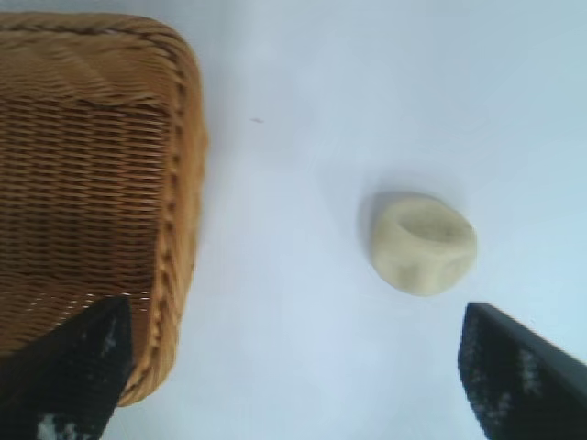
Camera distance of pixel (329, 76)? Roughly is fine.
Maybe 30 centimetres.

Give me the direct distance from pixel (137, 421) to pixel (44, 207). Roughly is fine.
Looks like 16 centimetres.

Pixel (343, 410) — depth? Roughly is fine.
It's roughly 32 centimetres from the lens.

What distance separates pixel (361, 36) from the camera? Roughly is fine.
I'd say 30 centimetres.

